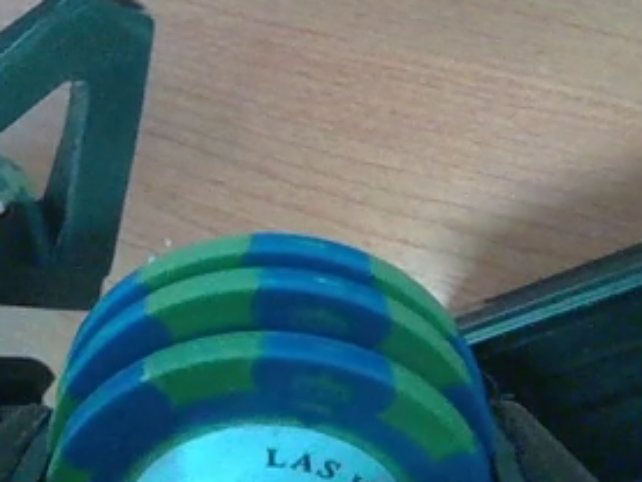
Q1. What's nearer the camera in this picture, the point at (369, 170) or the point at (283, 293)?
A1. the point at (283, 293)

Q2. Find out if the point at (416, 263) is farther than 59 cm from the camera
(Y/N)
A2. N

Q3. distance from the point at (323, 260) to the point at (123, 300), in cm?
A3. ~1.8 cm

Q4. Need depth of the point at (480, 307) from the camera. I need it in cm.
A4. ~26.7 cm

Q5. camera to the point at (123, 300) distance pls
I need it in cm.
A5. ~8.0 cm

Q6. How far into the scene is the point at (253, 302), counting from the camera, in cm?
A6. ~7.5 cm

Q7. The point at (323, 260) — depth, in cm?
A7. ~8.0 cm

